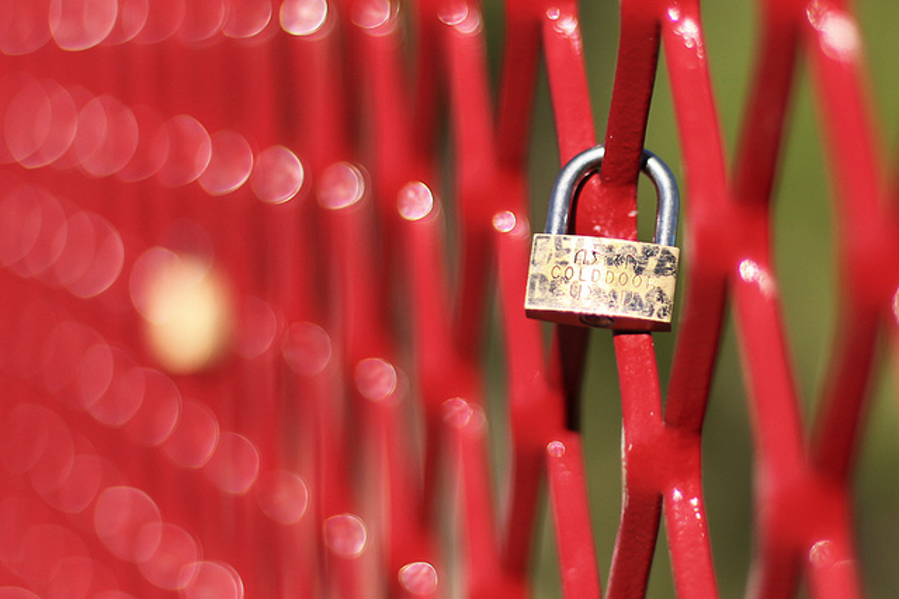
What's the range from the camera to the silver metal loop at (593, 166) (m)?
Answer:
Maybe 0.47 metres.
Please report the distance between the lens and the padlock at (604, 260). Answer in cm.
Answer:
The depth is 45 centimetres.
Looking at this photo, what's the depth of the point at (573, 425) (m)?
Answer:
That's 0.51 metres.
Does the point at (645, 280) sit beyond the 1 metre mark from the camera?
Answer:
No.
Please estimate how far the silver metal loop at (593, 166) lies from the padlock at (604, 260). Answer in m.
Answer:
Roughly 0.03 metres in a straight line.
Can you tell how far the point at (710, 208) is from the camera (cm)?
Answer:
The camera is 44 centimetres from the point at (710, 208).
